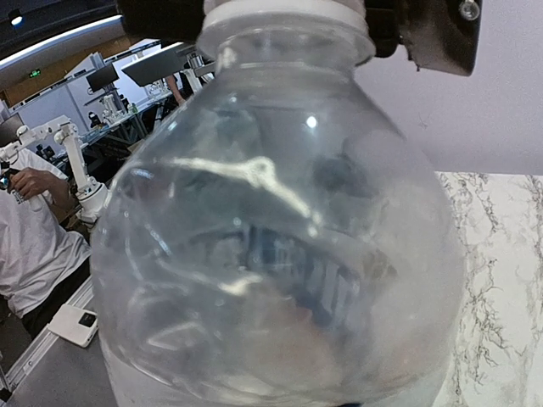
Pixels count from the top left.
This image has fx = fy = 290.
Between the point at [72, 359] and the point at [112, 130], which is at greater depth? The point at [112, 130].
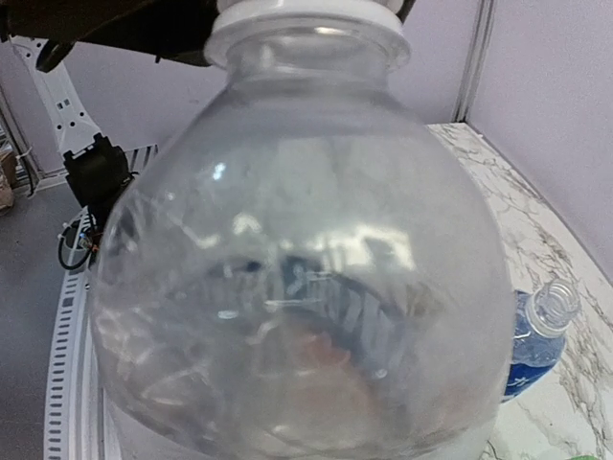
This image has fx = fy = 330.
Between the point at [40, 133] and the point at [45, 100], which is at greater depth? The point at [40, 133].
